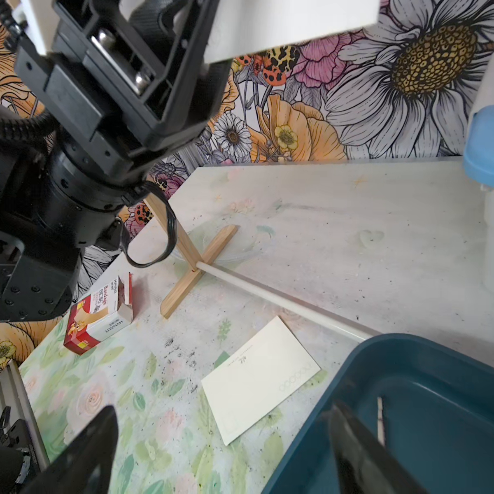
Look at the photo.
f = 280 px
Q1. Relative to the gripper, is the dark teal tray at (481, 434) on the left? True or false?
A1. False.

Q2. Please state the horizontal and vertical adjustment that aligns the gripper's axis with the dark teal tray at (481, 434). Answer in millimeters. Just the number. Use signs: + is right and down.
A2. (225, 146)

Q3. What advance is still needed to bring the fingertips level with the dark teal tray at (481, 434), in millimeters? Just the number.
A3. 89

